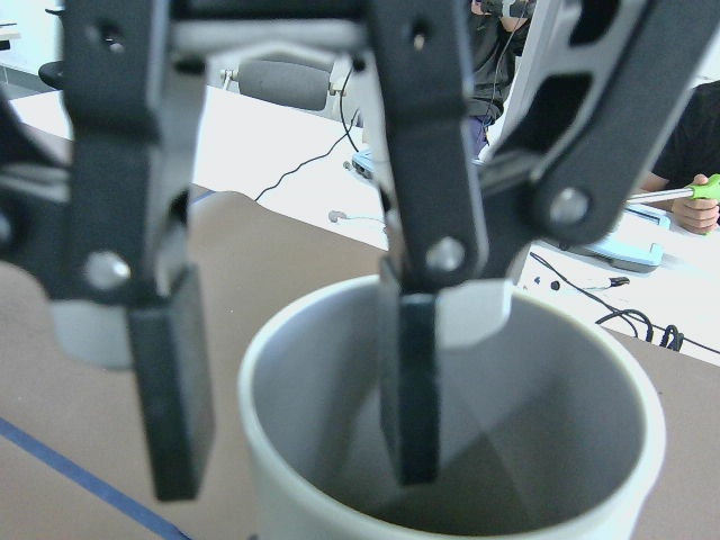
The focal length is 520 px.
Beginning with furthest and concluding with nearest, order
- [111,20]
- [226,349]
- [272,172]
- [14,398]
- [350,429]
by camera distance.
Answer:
[272,172]
[226,349]
[14,398]
[350,429]
[111,20]

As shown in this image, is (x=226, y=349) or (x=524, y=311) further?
(x=226, y=349)

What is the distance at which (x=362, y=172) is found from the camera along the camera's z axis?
3.585ft

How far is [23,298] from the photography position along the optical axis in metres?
0.493

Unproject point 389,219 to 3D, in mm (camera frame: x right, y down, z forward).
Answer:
(5, -8, 89)

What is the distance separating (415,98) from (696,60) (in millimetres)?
42

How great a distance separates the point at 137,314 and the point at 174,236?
0.57 inches

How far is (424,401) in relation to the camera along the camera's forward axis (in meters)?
0.085

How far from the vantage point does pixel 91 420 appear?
15.34 inches

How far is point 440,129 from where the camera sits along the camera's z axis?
0.258ft

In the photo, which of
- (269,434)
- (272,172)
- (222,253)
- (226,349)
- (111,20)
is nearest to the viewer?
(111,20)

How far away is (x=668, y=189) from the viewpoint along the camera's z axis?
1241 mm

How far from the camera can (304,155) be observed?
115.3 centimetres

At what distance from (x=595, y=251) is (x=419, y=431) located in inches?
34.75

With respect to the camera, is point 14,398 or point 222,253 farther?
point 222,253

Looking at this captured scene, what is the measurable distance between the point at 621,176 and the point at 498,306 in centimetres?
2.8

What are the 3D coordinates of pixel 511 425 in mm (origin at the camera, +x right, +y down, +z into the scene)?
(42, 44, 145)

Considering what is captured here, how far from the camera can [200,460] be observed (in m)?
0.098

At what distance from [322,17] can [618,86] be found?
0.151 ft

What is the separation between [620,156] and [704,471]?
450 mm

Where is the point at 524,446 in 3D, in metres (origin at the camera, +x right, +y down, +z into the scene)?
(0.045, 0.049, 0.144)

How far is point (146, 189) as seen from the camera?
77mm

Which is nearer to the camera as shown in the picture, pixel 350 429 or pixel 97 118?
pixel 97 118
